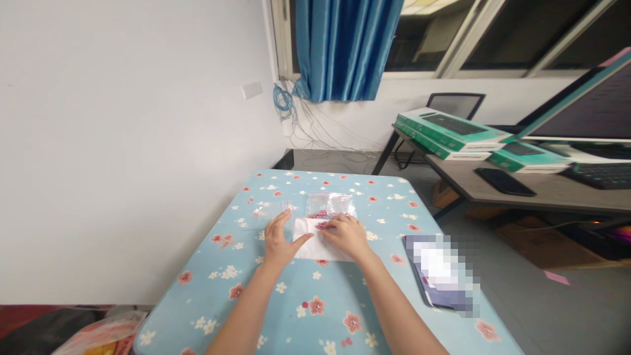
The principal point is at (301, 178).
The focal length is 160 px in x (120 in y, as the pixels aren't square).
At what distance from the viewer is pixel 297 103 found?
1659mm

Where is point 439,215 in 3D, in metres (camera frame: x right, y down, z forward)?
(0.483, 0.170, 0.552)

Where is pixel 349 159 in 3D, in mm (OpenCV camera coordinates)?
(595, -310, 1949)

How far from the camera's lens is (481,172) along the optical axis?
51.8cm

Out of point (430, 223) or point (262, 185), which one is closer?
point (430, 223)

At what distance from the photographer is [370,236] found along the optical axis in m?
0.397

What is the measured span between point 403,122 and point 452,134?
1.037 feet

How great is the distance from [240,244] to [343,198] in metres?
0.321

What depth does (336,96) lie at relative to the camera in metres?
1.549

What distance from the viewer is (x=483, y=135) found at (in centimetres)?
57.6

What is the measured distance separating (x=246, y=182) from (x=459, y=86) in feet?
7.145

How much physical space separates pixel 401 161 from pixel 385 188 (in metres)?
1.555

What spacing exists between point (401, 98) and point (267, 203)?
6.508ft

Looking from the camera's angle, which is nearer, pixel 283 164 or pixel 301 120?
pixel 283 164

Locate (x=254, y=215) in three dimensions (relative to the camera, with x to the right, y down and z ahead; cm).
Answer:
(-13.7, 14.3, 46.0)

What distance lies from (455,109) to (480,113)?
194mm

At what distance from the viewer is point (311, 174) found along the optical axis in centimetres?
62.5

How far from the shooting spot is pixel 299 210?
468 millimetres

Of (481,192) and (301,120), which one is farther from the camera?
(301,120)

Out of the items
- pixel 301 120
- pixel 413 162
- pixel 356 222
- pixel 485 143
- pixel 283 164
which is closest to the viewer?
pixel 356 222

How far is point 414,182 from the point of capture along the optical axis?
5.364 feet

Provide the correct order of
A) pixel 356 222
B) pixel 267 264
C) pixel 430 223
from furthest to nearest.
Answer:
pixel 430 223 > pixel 356 222 > pixel 267 264

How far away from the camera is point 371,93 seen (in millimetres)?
1502
